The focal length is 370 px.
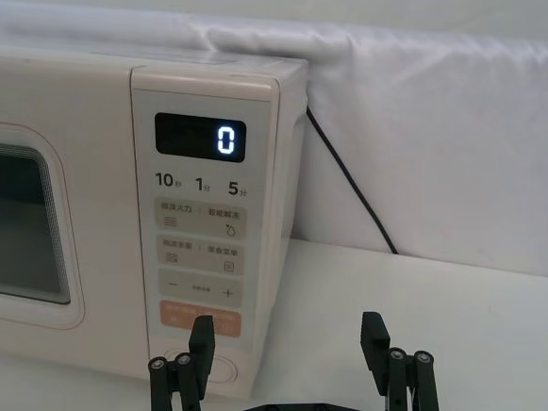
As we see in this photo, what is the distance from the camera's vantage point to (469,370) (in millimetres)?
360

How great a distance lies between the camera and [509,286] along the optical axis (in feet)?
1.636

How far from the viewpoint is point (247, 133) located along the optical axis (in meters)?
0.205

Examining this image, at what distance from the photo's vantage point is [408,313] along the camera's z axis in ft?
1.414

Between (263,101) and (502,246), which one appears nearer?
(263,101)

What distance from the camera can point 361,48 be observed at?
1.437ft

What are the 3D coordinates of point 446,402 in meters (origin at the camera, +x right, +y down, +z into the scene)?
(0.151, 0.173, 0.326)

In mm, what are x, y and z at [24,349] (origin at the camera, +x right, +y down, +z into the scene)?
(-212, 122, 310)

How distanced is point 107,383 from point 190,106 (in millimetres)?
251

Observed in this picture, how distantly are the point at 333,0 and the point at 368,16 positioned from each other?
55 mm

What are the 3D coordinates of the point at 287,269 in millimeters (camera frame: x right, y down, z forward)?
(17, 84, 493)

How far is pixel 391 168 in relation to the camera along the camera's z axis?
496mm

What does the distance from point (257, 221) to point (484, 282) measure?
0.413 metres

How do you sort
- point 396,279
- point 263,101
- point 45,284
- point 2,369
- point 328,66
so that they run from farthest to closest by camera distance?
1. point 396,279
2. point 328,66
3. point 2,369
4. point 45,284
5. point 263,101

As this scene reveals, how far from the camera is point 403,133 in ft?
1.550

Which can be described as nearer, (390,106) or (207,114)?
(207,114)

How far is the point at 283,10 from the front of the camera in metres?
0.546

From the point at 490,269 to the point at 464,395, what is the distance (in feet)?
0.838

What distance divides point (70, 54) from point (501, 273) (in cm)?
57.0

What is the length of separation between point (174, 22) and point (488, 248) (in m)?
0.520

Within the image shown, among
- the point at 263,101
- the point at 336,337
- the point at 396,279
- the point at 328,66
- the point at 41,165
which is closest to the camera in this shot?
the point at 263,101

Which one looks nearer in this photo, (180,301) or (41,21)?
(180,301)

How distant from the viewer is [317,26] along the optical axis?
44.3 cm
